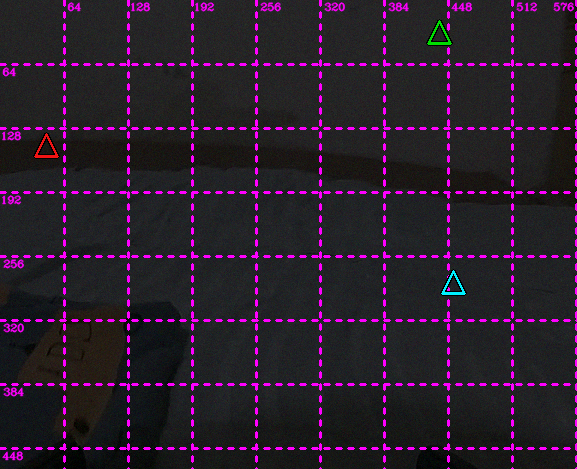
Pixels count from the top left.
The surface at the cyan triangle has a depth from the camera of 0.36 meters.
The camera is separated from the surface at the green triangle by 1.33 meters.
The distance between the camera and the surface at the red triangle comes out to 1.34 meters.
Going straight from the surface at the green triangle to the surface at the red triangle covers 1.14 meters.
